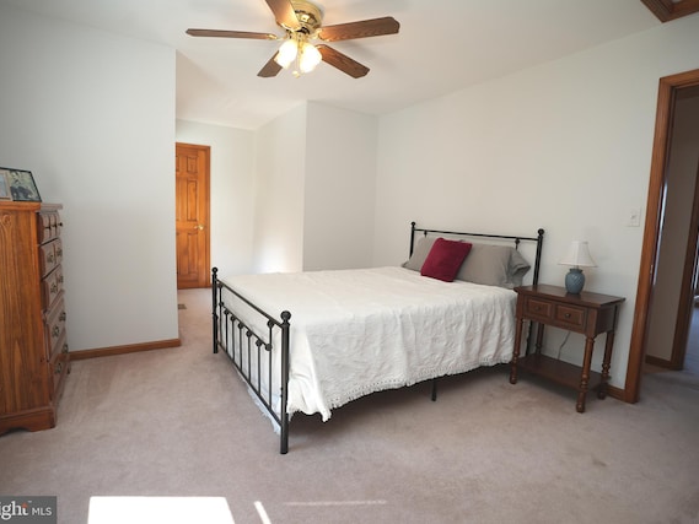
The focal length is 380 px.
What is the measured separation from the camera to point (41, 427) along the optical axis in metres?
2.09

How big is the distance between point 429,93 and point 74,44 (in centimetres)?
301

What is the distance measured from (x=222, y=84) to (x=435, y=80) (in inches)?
83.6

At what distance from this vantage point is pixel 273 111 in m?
4.89

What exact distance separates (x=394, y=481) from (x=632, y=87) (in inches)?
114

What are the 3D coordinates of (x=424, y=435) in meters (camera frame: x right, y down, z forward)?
(0.42, 0.97, 2.12)

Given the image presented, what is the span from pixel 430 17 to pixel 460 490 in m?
2.69

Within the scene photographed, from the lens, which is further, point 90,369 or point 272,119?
point 272,119

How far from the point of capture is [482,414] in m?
2.36

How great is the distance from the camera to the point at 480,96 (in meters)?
3.51

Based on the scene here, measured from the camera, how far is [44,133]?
281 cm

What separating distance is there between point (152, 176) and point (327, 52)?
5.75 ft

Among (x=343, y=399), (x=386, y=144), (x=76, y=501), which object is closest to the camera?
(x=76, y=501)

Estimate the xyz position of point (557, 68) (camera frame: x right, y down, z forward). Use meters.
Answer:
(1.63, -1.53, 2.93)

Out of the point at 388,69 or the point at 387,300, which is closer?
the point at 387,300

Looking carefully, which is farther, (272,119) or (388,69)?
(272,119)

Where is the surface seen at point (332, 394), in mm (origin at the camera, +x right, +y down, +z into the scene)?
(-88, 699, 2009)

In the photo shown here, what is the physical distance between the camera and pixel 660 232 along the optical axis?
2.44 metres

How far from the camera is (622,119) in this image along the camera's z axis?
2.56m

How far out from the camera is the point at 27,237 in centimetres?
199

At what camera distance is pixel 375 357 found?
2156 millimetres

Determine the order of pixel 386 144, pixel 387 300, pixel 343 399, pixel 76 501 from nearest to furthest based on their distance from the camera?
1. pixel 76 501
2. pixel 343 399
3. pixel 387 300
4. pixel 386 144

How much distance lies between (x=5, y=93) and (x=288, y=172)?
270 cm
